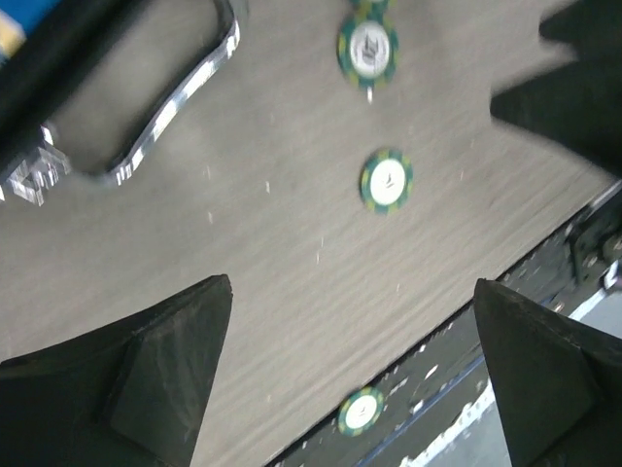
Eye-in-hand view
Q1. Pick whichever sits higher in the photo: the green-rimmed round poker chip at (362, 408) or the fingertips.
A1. In the photo, the fingertips appear higher than the green-rimmed round poker chip at (362, 408).

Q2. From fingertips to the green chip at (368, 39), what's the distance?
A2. Close to 6.0 inches.

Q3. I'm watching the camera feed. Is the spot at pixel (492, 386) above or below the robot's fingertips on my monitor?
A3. In the picture, the spot at pixel (492, 386) is below the robot's fingertips.

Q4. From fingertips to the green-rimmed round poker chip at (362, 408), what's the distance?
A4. Close to 8.1 inches.

